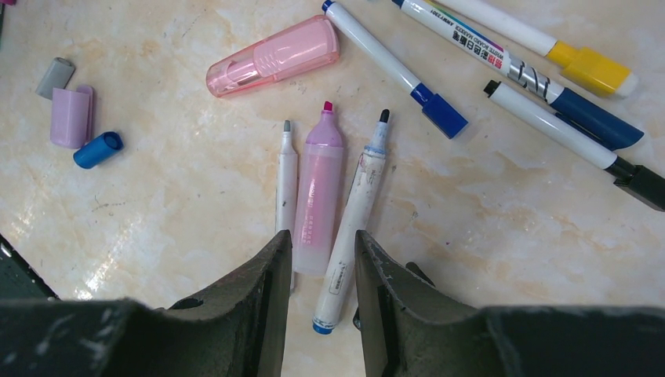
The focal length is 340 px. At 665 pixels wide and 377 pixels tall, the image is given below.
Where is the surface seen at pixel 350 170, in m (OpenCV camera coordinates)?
(0.011, -0.013, 0.205)

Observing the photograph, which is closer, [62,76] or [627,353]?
[627,353]

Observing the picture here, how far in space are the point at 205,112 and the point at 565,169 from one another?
0.709 feet

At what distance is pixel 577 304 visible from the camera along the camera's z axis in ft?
0.605

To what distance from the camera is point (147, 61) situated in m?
0.230

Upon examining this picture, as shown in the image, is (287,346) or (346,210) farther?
(287,346)

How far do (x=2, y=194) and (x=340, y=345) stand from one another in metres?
0.298

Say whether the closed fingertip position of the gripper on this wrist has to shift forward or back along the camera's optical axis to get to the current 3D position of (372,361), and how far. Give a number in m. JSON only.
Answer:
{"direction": "back", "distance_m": 0.059}

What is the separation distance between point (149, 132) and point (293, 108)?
108mm

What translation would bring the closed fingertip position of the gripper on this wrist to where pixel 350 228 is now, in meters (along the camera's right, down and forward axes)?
(0.014, 0.001, 0.048)

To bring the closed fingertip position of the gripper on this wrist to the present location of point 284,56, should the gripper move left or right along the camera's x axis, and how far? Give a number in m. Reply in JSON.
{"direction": "left", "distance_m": 0.024}

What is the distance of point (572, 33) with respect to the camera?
0.560 ft

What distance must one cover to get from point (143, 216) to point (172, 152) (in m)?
0.054

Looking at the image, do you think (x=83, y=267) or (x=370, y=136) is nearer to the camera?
(x=370, y=136)

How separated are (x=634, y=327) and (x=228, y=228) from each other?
8.70 inches

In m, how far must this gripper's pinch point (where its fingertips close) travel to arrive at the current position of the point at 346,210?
0.050

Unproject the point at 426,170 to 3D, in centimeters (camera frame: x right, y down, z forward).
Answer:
(5.4, -1.2, 19.5)

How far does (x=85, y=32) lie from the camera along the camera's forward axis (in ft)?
0.784

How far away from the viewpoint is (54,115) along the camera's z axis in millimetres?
232

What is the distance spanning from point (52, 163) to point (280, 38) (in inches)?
8.26

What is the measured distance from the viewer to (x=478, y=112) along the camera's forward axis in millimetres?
185

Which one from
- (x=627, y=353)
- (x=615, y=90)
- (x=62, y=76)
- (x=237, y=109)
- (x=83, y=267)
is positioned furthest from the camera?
(x=83, y=267)

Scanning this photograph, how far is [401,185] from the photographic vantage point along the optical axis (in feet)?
0.654

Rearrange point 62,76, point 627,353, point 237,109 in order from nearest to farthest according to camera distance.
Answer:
point 627,353
point 237,109
point 62,76

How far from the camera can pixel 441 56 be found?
186 millimetres

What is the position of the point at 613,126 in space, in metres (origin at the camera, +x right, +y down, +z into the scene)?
(0.136, -0.031, 0.162)

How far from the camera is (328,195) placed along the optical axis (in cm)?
19.8
